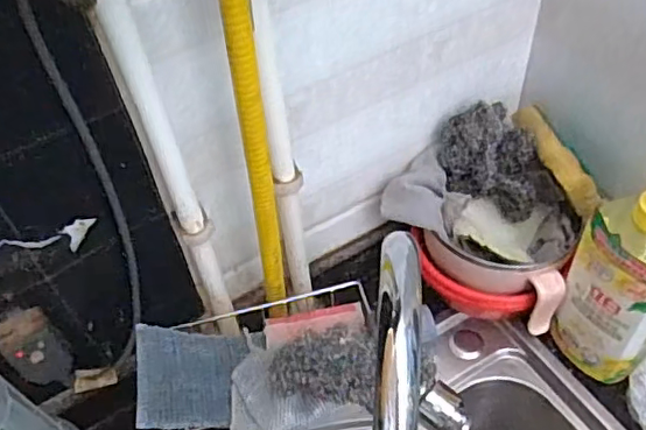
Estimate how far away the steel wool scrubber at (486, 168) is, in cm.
67.0
